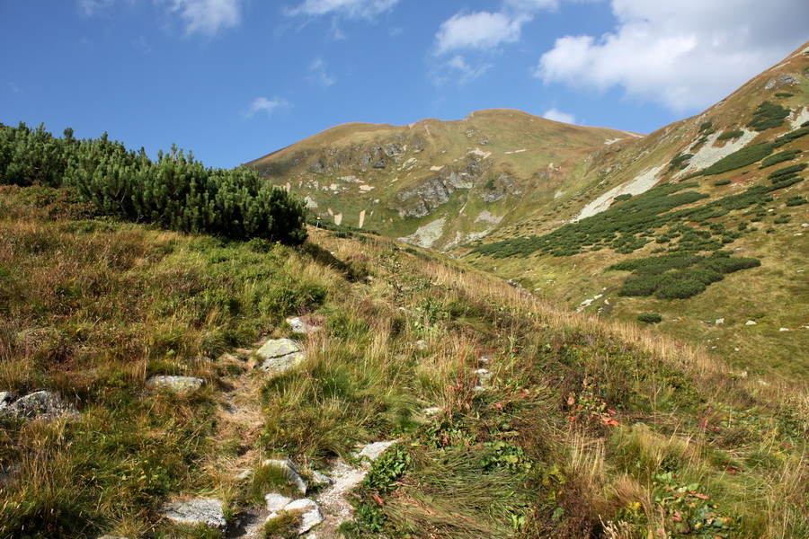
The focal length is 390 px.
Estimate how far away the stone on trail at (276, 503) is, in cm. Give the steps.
Edge pixels: (264, 499), (292, 499)
Physical size: about 23.5 cm
Size in pixels = 292 - 264 = 28 px
Distance from the camera = focal length * physical size / size in pixels = 390 * 23.5 / 28 = 327.3 cm
